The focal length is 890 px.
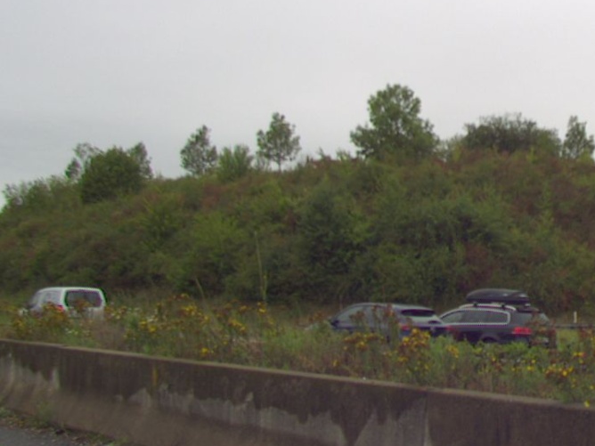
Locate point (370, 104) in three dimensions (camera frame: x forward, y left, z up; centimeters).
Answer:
(8058, -675, 1034)

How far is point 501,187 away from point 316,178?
15.5 metres

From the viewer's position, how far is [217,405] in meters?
7.36

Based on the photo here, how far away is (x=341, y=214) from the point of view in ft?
199

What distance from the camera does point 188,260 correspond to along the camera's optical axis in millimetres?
66845

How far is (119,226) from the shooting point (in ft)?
254

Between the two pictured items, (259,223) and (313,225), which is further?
(259,223)

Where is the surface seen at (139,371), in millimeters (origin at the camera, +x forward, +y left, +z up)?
(8616, 1421, -1344)

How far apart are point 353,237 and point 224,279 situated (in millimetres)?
9676

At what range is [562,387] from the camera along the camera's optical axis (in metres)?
5.29

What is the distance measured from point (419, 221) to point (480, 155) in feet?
59.3

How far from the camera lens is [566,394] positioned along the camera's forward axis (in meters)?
5.15

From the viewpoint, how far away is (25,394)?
35.8 ft

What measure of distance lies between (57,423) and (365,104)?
72327 millimetres

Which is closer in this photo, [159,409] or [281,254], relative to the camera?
[159,409]

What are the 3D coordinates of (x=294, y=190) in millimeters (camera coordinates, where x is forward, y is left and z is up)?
(71620, 56, 2532)

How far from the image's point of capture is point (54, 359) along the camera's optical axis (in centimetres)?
1040

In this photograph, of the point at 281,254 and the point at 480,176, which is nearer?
the point at 281,254

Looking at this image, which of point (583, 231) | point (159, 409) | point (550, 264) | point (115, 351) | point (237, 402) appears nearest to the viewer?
point (237, 402)

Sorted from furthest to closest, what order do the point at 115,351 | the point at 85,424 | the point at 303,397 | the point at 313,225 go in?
the point at 313,225, the point at 115,351, the point at 85,424, the point at 303,397

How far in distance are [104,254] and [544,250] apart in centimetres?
3581

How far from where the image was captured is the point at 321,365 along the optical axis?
7187 millimetres

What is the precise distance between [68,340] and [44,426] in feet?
8.10
